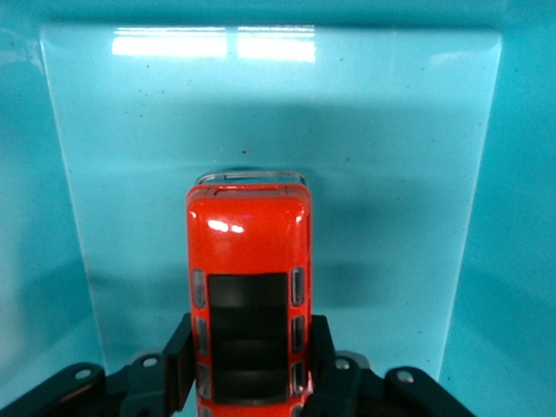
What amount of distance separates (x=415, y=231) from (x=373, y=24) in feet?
0.362

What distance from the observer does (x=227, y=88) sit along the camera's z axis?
169mm

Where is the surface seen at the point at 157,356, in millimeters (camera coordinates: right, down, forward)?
(-42, 51, 121)

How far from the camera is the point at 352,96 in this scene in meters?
0.172

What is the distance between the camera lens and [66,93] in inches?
6.51

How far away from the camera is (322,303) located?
0.688 feet

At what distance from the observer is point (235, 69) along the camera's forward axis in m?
0.166

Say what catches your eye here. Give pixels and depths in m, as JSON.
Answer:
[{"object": "box", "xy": [268, 107], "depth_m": 0.172}, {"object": "bus", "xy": [249, 286], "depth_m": 0.124}]

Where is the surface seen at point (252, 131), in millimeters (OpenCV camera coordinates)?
(-13, -39, 176)

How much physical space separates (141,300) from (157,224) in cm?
4.9

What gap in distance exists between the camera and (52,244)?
168 mm

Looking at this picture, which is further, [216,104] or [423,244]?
[423,244]

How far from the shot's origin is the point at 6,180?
0.458 feet

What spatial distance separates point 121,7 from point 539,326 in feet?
0.741

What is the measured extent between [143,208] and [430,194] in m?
0.156

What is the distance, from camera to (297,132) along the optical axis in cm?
17.7

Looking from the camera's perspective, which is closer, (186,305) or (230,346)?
(230,346)

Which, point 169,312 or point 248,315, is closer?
point 248,315
